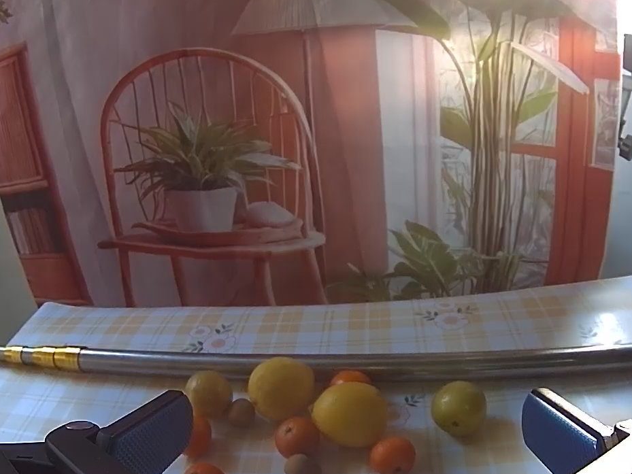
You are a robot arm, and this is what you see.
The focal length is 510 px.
Q1. Looking at this photo, which side of the green-yellow fruit at (x=458, y=408) holds the lemon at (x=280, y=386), right or left?
A1. left

Q2. From the viewpoint of someone looking back toward the camera, is the green-yellow fruit at (x=458, y=408) right of the lemon?
A2. no

